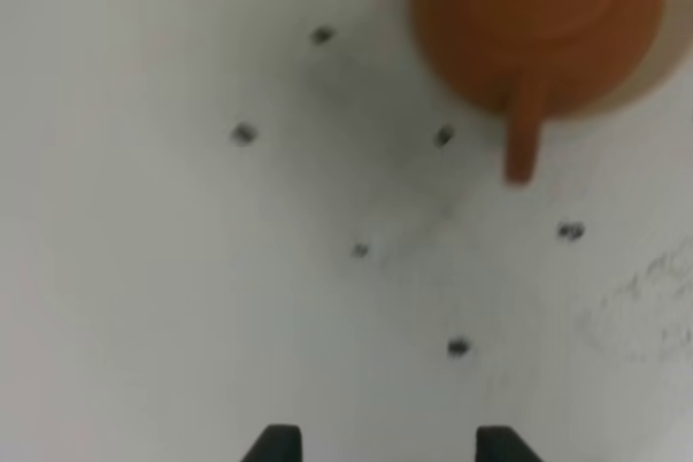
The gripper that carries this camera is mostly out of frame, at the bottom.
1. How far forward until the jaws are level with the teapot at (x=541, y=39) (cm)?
roughly 18.6 cm
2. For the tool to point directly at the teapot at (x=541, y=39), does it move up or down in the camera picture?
up
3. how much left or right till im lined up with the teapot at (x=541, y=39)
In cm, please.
right by 6.3 cm
